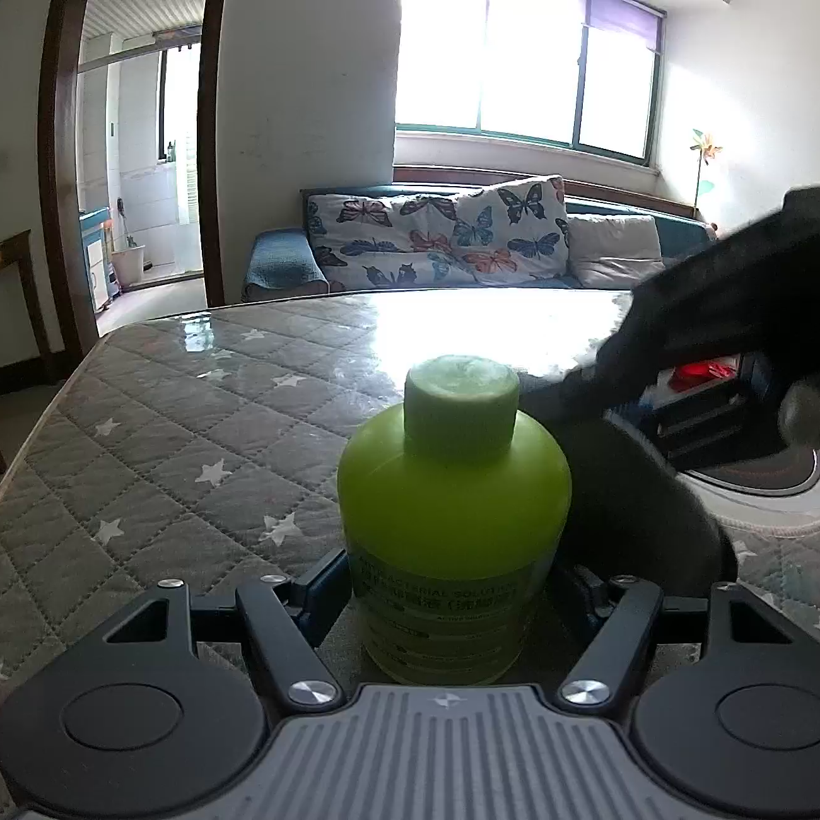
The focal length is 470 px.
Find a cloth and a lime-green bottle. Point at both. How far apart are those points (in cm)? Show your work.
Cloth: pixel (636, 504), depth ≈ 15.2 cm
Lime-green bottle: pixel (453, 504), depth ≈ 10.2 cm
Offset in the image plane ≈ 6.4 cm
Depth offset = 15.2 - 10.2 = 5.0 cm
Total distance = sqrt(offset in the image plane^2 + depth offset^2) = sqrt(6.4^2 + 5.0^2) = 8.1 cm
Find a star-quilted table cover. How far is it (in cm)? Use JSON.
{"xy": [163, 455], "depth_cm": 26.6}
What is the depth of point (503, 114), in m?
2.389
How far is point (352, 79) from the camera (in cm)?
148.8
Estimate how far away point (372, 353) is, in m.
0.409
